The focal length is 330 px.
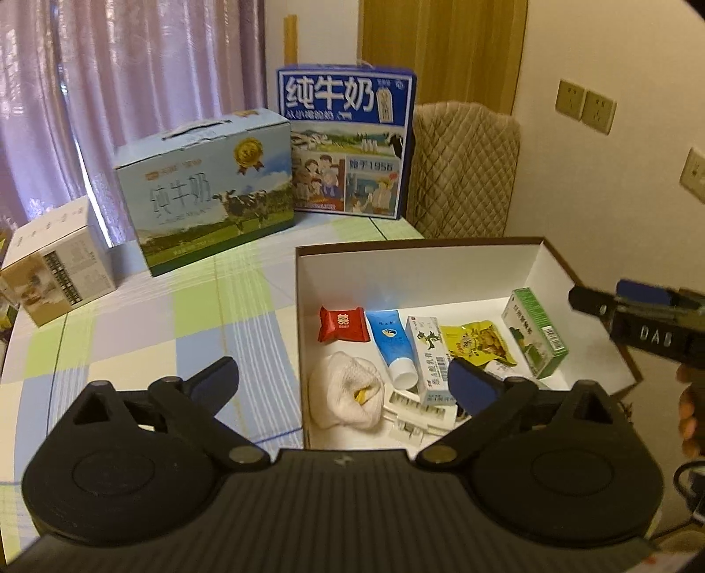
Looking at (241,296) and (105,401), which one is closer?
(105,401)

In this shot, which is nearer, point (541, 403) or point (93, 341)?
point (541, 403)

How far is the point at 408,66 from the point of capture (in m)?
0.572

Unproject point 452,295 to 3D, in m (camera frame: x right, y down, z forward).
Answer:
(0.153, 0.021, 0.449)

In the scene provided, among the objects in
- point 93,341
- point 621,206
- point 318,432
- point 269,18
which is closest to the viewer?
point 318,432

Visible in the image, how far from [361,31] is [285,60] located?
0.395 metres

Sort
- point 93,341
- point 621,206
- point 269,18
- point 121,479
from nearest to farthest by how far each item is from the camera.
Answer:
point 121,479, point 93,341, point 621,206, point 269,18

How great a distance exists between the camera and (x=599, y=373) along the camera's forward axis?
28.9 cm

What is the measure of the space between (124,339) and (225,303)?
0.165 meters

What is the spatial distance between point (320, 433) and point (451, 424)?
0.445ft

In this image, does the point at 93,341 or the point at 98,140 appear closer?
the point at 93,341

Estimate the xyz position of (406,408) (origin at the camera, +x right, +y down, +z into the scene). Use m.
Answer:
(0.065, 0.132, 0.317)

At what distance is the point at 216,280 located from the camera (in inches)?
19.16

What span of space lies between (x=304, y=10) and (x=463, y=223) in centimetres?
72.4

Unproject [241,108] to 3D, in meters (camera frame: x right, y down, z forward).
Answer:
(-0.423, -0.715, 1.182)

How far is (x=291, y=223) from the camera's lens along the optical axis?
0.586m

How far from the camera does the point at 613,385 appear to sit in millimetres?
262

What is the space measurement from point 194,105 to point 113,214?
0.601 metres

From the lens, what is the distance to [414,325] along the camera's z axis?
39.2 cm

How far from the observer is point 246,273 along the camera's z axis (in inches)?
19.71

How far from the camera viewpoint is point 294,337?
1.363 feet

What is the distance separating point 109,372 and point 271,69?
1.146 metres

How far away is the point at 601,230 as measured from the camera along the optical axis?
63.3 centimetres
